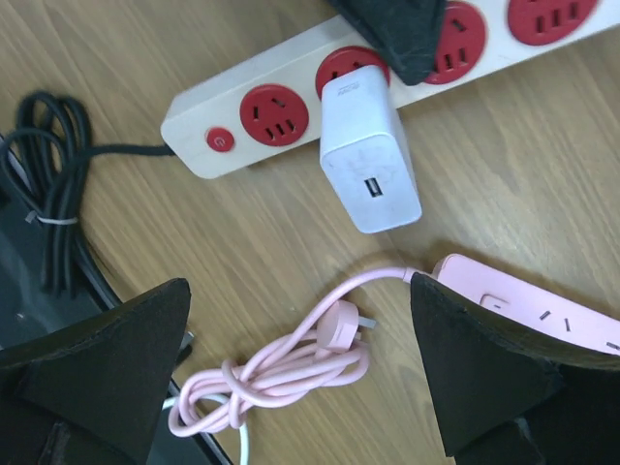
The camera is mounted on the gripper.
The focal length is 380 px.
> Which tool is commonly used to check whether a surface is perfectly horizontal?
A spirit level
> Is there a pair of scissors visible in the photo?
No, there is no pair of scissors visible in the photo.
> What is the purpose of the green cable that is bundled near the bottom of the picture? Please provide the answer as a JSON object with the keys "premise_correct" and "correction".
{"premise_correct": false, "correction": "The bundled cable near the bottom of the picture is pink, not green."}
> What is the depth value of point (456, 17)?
about 158 mm
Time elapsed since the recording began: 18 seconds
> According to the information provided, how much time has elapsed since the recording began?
18 seconds
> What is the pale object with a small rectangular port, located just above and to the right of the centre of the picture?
It is a white USB power adapter.
